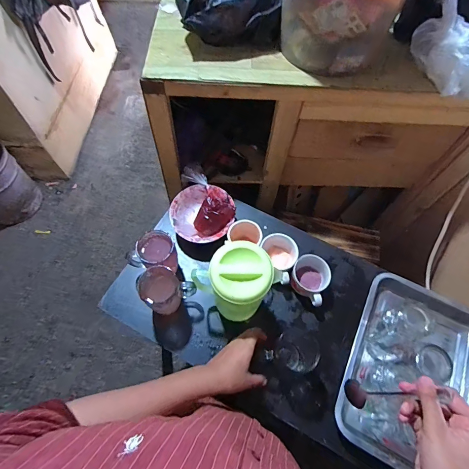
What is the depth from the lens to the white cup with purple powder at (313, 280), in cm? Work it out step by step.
Opposite edges: (319, 256), (303, 296)
Actual span across the view ≈ 9.8 cm
Span in the image = √((319 − 303)² + (296 − 256)²) = 43 px
Focal length ≈ 310 px
Depth = focal length × actual span / span in the image = 310 × 9.8 / 43 = 70.7 cm
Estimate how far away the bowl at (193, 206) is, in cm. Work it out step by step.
Opposite edges: (169, 214), (235, 214)
Actual span across the view ≈ 16.1 cm
Span in the image = 235 − 169 = 66 px
Depth = focal length × actual span / span in the image = 310 × 16.1 / 66 = 75.6 cm
